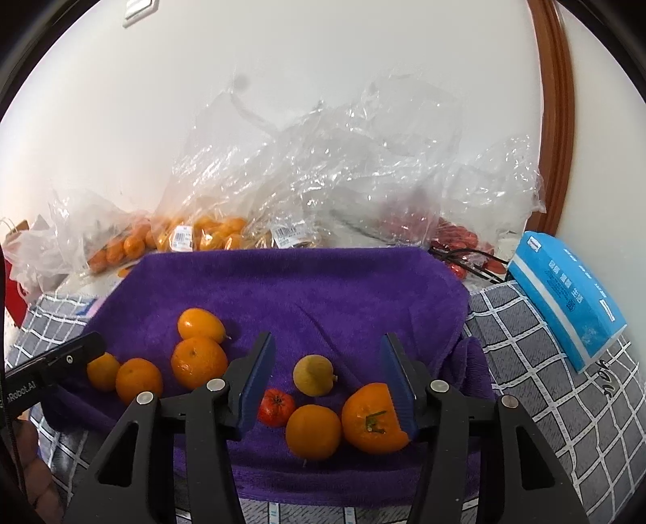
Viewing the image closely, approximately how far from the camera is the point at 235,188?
12.02 inches

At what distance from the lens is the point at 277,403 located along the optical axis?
0.130 m

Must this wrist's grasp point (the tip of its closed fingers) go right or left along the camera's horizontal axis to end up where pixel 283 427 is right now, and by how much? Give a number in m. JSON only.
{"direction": "left", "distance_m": 0.028}

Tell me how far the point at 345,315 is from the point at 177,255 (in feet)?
0.655

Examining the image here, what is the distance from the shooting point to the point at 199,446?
0.153 feet

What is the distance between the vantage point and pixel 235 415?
64 millimetres

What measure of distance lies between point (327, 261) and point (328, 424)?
163mm

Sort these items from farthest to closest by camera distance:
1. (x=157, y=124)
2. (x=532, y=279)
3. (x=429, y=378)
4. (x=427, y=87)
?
1. (x=157, y=124)
2. (x=532, y=279)
3. (x=427, y=87)
4. (x=429, y=378)

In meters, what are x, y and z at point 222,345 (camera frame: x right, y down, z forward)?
(-0.086, 0.058, 0.187)

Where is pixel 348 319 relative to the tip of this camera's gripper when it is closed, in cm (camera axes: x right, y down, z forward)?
(1.7, 0.2, 8.3)

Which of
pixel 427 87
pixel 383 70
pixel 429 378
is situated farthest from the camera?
pixel 383 70

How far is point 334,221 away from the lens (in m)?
0.268

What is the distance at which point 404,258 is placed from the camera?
0.785 ft

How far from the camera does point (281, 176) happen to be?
288mm

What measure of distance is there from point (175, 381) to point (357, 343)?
14.9 centimetres

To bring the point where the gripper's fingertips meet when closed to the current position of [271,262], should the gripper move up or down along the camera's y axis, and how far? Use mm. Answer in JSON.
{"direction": "up", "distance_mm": 49}

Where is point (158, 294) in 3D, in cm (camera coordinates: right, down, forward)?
(-18.7, 2.3, 22.9)

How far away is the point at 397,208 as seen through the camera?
24.4 centimetres

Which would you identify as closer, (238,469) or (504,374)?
(238,469)

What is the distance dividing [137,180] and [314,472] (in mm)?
516

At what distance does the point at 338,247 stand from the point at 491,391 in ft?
0.677

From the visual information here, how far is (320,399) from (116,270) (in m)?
0.367

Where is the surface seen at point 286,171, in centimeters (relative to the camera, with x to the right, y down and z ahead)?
(-5.1, -12.6, 28.4)

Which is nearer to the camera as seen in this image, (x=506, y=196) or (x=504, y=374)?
(x=504, y=374)

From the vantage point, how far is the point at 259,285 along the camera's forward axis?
0.250 meters

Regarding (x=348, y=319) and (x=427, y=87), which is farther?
(x=348, y=319)

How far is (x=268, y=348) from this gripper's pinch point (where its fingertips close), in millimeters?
39
